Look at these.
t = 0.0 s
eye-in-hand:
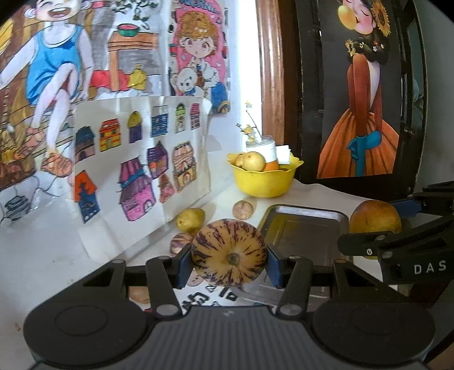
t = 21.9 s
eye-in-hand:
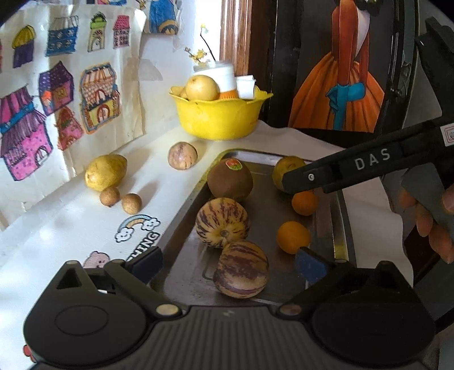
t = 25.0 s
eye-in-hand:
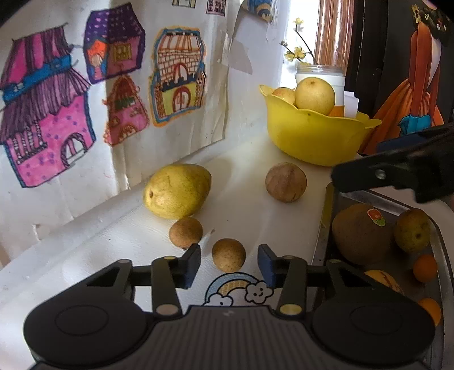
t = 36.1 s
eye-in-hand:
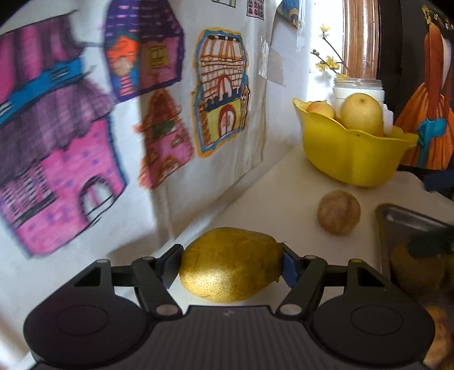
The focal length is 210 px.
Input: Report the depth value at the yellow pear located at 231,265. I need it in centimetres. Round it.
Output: 12 centimeters.
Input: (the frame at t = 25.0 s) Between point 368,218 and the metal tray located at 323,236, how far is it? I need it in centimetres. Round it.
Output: 5 centimeters.
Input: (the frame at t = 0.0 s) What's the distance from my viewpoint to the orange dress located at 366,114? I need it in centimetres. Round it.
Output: 82 centimeters.
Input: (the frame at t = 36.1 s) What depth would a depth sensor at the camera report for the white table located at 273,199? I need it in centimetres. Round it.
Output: 26 centimeters.
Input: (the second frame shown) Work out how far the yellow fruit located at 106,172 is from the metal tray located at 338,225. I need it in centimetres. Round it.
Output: 32 centimeters.
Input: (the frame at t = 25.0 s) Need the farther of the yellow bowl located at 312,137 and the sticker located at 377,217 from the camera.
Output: The yellow bowl.
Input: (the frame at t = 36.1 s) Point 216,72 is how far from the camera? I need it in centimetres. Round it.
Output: 14 centimeters.
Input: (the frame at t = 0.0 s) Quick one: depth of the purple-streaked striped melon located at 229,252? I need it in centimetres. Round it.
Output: 13 centimeters.
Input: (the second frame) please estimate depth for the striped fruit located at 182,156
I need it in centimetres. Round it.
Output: 32 centimeters.
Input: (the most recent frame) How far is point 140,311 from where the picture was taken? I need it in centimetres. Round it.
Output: 6 centimeters.
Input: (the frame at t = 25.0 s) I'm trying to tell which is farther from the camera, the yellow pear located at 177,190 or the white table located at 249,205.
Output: The white table.
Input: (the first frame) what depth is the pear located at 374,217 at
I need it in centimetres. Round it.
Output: 14 centimeters.
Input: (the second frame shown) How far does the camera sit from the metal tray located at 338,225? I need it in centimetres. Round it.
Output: 24 centimeters.
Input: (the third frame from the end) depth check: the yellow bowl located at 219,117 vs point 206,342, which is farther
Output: The yellow bowl located at 219,117.
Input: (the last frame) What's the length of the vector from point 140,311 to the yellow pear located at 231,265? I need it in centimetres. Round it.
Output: 7 centimeters.
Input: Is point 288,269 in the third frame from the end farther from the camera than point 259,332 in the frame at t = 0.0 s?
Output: Yes.
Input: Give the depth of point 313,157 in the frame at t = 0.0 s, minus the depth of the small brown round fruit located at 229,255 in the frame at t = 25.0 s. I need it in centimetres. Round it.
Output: 72 centimeters.
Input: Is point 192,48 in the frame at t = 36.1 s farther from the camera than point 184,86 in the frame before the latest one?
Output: No.
